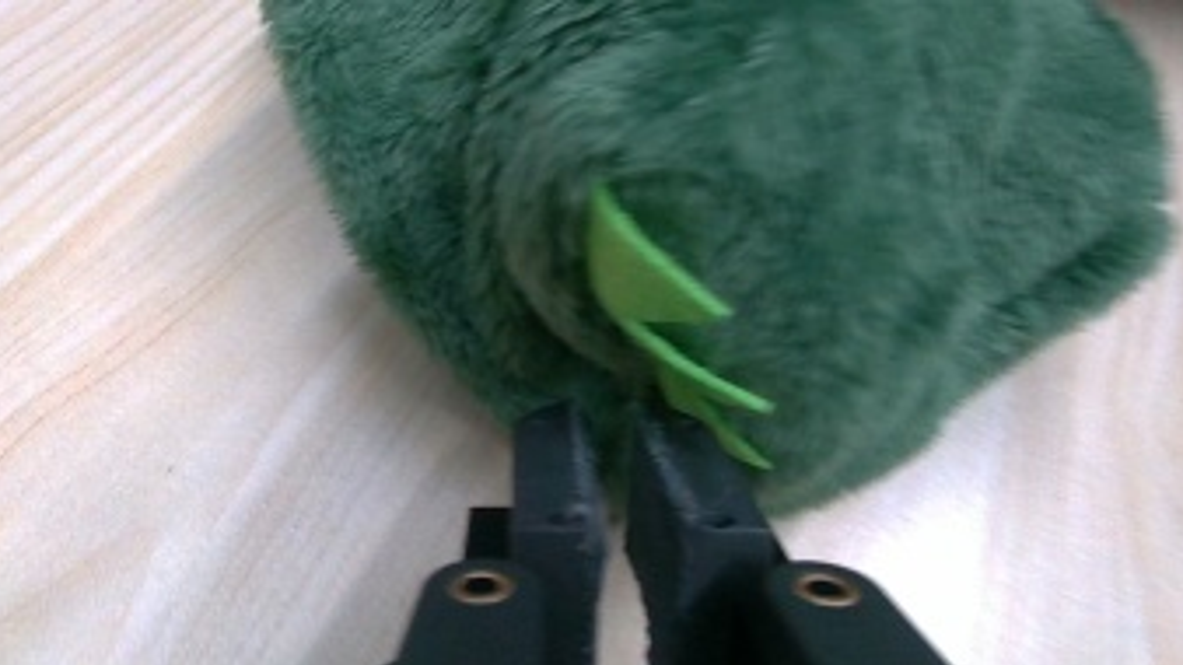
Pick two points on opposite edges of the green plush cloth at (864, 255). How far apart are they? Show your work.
Real size ≈ 12.4 cm
Endpoints: (358, 255), (1156, 255)
Apparent size = 1156 - 358 = 798 px
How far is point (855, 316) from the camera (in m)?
0.102
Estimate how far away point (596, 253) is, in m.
0.082
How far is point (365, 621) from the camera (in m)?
0.120
